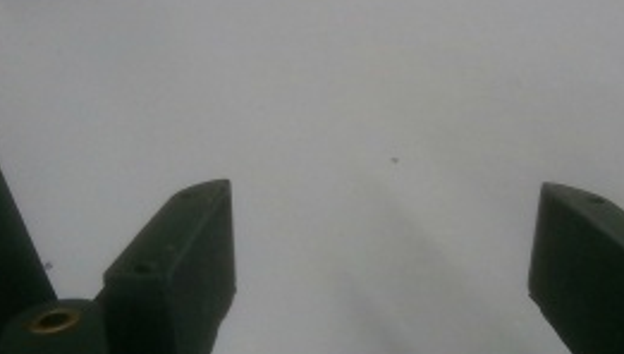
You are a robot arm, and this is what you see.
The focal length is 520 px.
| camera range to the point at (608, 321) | 7.6 centimetres |
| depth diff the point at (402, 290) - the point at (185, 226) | 9.3 centimetres |
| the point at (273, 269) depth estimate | 18.8 centimetres |
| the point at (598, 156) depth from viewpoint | 18.8 centimetres |
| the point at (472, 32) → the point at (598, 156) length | 7.8 centimetres |
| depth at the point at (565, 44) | 21.6 centimetres |
